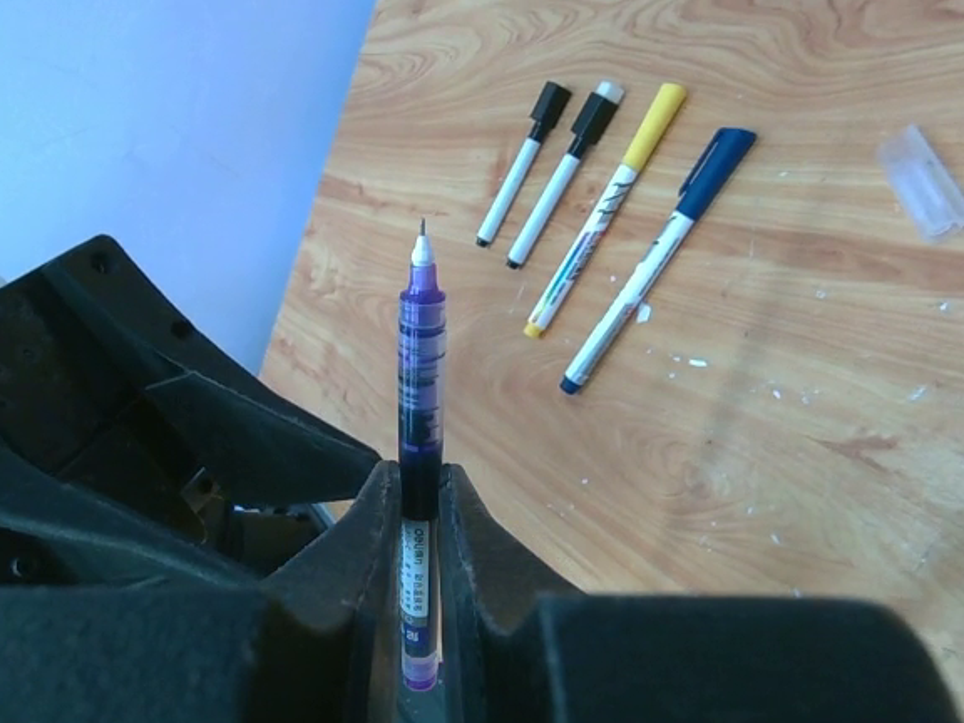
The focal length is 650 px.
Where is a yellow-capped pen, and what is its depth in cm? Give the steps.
Pixel: (668, 102)
Endpoints: (533, 336), (677, 85)
Size in the image = √((677 − 533)² + (336 − 85)²) = 289 px
True size ≈ 14.0 cm
Distance from the camera = focal length × true size / size in the image = 650 × 14.0 / 289 = 31.5 cm
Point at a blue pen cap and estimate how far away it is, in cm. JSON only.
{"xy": [730, 144], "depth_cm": 27.6}
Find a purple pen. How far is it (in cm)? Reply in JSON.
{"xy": [422, 303], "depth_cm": 12.4}
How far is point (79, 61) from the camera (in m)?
0.607
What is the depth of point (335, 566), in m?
0.088
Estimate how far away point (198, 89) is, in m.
0.660
